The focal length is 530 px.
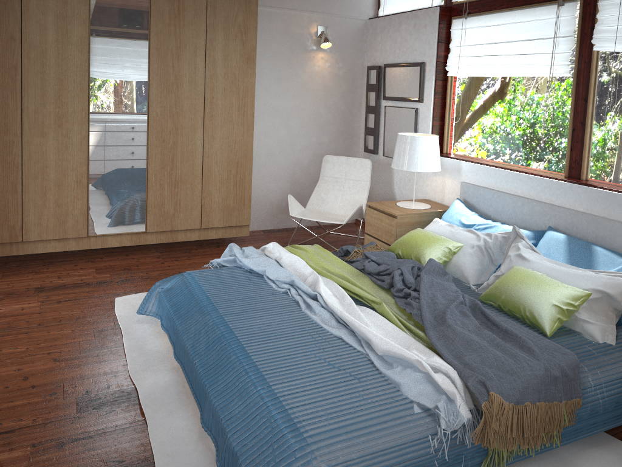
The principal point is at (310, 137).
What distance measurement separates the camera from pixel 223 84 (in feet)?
14.5

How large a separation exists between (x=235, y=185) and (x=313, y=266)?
1.60 meters

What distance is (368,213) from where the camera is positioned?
438 cm

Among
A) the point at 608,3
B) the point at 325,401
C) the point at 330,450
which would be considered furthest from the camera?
the point at 608,3

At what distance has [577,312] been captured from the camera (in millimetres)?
2588

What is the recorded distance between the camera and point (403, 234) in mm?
4075

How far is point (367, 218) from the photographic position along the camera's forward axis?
4397 mm

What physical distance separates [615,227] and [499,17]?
5.85 feet

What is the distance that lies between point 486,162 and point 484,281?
1.19 m

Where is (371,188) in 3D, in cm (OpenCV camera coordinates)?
(63, 53, 552)

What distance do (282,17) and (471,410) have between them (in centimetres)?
404

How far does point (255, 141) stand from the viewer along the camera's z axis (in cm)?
522

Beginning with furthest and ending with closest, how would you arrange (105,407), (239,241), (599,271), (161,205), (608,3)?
(239,241) > (161,205) > (608,3) > (599,271) > (105,407)

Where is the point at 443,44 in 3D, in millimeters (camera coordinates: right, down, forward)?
(1155, -805, 4614)

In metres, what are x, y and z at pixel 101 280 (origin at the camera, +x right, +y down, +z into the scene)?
(-1.50, 1.02, 3.81)

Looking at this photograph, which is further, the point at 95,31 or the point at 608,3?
the point at 95,31

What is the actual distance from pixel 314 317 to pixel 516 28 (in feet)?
8.65

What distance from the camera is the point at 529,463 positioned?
206cm

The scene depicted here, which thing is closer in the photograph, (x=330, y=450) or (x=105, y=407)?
(x=330, y=450)

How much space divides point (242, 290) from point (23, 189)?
78.4 inches

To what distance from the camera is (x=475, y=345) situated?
211 cm

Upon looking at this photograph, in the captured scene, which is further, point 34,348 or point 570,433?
point 34,348

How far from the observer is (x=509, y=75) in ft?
13.0
